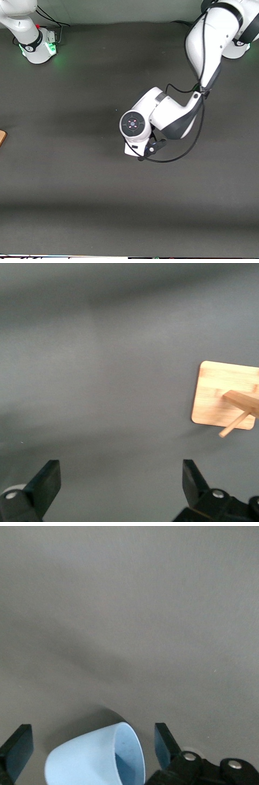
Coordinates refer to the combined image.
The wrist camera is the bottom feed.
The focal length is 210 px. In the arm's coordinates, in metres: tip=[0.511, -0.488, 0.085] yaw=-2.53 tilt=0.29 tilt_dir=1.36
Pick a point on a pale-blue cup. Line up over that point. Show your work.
Pale-blue cup: pixel (95, 757)
Where the gripper would land: (114, 689)
Offset right in the image: about -0.005 m
Offset up in the image: about -0.035 m
Image right, in the arm's axes = (cos(yaw), sin(yaw)) = (cos(-2.53), sin(-2.53)) = (-0.819, -0.574)
Image up, in the arm's axes = (-sin(yaw), cos(yaw)) = (0.574, -0.819)
Move = offset right * image right + offset up * image up = -0.005 * (-0.819, -0.574) + (-0.035) * (0.574, -0.819) = (-0.016, 0.032) m
Goal = tip + move = (0.511, -0.488) + (-0.016, 0.032) = (0.495, -0.456) m
Length of the move = sqrt((-0.016)^2 + 0.032^2) = 0.036 m
Lined up before moving (within 0.02 m)? 0.036 >= 0.02, so no
